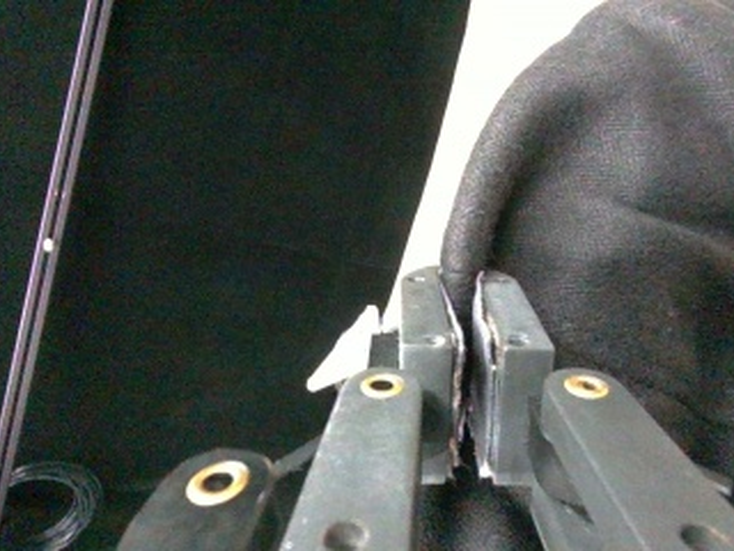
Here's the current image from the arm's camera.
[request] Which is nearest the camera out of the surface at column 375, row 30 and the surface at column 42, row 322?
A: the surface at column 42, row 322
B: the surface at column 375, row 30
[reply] A
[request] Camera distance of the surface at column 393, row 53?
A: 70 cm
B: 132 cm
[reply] B
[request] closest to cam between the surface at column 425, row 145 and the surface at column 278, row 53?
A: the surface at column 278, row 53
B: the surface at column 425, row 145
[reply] A
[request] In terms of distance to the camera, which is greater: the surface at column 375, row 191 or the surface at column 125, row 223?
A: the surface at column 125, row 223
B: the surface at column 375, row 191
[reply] B
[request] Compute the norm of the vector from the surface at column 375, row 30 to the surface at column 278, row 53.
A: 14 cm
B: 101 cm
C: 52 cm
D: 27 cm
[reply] D
